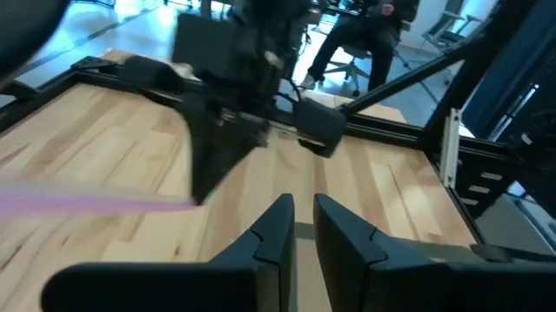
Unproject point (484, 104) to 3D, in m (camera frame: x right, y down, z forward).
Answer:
(1.958, -0.487, 2.642)

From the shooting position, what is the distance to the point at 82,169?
0.39 m

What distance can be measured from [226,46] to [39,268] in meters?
0.30

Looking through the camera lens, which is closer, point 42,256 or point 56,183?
point 42,256

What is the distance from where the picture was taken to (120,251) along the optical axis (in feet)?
1.02

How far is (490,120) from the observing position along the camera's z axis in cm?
257.9

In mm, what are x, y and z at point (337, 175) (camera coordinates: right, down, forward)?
(103, 35, 490)

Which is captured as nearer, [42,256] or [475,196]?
[42,256]

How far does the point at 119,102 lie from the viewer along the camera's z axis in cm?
53.5

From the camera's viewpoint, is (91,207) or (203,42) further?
(91,207)

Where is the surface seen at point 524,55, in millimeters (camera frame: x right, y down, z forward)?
(2028, -831, 2294)

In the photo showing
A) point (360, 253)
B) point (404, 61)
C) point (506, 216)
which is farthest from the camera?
point (404, 61)

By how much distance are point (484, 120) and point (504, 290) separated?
3256 millimetres

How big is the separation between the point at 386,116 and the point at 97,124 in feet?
2.01

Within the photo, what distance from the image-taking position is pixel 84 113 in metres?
0.49

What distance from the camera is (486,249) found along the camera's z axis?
16.18 inches

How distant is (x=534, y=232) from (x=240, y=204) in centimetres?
215.6

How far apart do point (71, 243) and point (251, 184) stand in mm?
230

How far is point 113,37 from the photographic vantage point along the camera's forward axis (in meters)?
2.90

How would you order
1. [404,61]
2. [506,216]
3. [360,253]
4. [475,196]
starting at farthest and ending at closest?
[404,61]
[506,216]
[475,196]
[360,253]

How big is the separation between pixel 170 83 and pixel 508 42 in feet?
1.80

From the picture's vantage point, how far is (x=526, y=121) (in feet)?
2.06

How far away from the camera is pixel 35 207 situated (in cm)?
33.2
